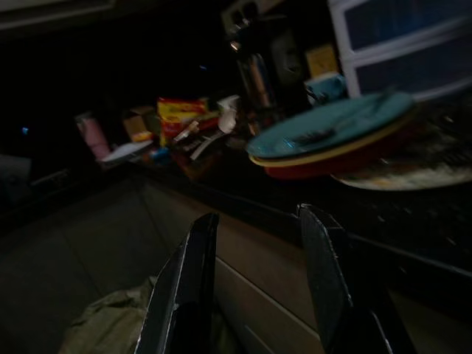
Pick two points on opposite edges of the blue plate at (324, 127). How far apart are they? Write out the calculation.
True size: about 20.0 cm
Endpoints: (249, 153), (412, 97)
Size in pixels = sqrt((412 - 249)^2 + (153 - 97)^2) = 172 px
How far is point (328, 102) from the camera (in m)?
0.69
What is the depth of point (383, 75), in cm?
52.2
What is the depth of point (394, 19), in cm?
47.9
